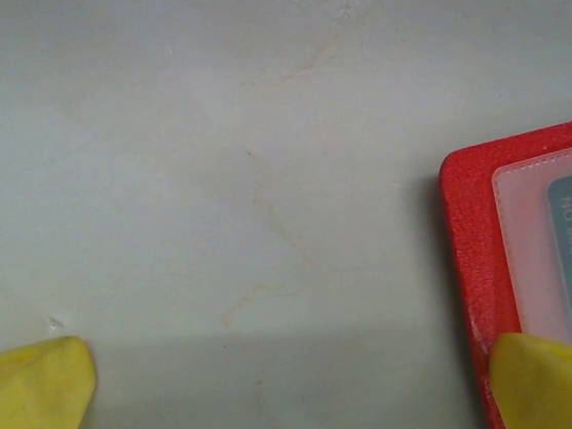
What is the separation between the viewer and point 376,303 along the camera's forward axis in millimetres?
101

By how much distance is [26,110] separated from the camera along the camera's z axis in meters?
0.089

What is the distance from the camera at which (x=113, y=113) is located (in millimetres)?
91

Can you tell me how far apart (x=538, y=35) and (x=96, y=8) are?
10.8 cm

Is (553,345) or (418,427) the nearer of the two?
(553,345)

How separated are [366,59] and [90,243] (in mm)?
78

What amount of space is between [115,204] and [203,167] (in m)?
0.022

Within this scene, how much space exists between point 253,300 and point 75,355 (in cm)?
4.1

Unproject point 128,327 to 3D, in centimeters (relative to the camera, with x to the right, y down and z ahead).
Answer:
(-3.7, 2.7, 9.4)

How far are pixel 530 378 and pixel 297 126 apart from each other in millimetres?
72

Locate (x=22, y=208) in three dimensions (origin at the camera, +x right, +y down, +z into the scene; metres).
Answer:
(-0.060, -0.001, 0.090)

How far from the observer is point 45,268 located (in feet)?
0.300

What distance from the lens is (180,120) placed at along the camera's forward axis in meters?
0.093

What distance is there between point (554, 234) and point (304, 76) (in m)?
0.070

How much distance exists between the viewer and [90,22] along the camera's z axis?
9.0 centimetres

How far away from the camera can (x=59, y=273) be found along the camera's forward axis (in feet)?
0.301

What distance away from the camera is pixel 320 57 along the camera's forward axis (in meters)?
0.096

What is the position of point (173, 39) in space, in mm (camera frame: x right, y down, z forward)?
(-26, -41, 92)

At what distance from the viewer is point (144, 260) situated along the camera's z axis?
0.308 feet
